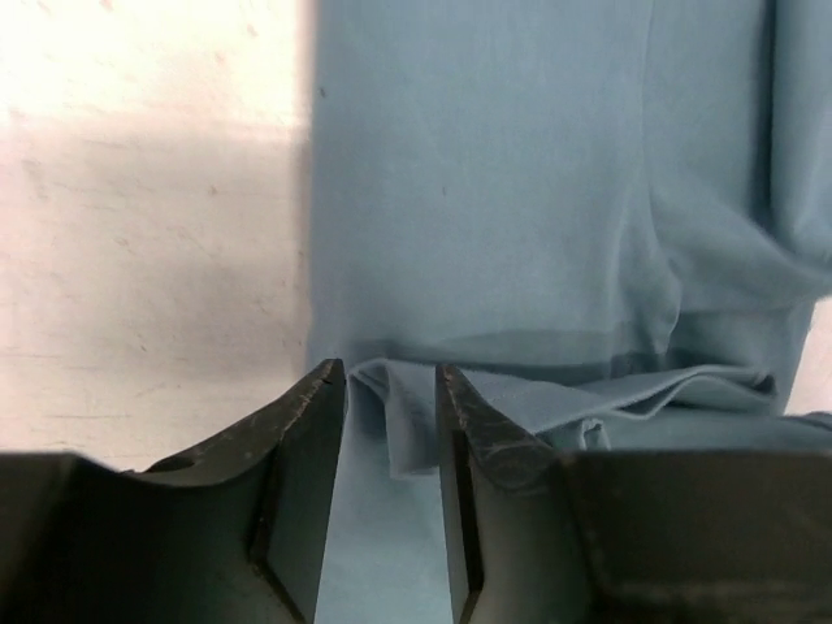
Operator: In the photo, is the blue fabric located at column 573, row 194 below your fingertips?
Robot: no
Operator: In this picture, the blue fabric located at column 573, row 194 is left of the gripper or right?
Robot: right
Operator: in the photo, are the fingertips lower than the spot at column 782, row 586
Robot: no
